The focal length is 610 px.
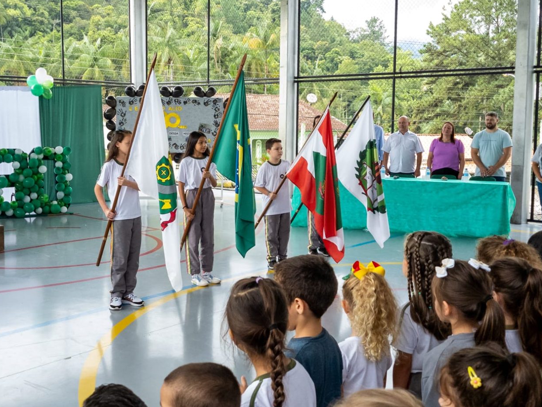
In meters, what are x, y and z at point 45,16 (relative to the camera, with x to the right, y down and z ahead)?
(-8.44, -6.97, 22.99)

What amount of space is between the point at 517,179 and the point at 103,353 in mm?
8370

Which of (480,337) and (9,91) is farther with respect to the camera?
(9,91)

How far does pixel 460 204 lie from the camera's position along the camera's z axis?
9.19 meters

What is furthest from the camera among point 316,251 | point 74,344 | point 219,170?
point 316,251

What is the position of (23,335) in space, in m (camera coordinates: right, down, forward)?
(-2.03, 1.08, 5.07)

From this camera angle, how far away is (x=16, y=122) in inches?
500

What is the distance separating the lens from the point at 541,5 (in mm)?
10608

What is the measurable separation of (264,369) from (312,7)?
52.2 ft

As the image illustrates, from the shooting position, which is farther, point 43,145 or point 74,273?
point 43,145

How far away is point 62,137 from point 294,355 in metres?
12.5

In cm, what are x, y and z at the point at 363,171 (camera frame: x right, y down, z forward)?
(100, -35, 661)

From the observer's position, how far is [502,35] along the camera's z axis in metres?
14.2

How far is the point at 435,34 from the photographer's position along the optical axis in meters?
15.1

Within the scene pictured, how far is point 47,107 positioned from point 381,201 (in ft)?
30.4

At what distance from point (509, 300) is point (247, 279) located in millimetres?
1141

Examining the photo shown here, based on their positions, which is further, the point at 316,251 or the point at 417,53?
the point at 417,53

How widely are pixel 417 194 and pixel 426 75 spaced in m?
3.42

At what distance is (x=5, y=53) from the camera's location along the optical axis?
24.7 metres

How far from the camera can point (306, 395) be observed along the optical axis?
6.88 feet

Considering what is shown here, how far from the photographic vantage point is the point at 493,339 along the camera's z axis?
2259 mm

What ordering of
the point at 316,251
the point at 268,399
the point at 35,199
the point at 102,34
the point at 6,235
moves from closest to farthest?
the point at 268,399 → the point at 316,251 → the point at 6,235 → the point at 35,199 → the point at 102,34

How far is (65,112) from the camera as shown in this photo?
13.7 m
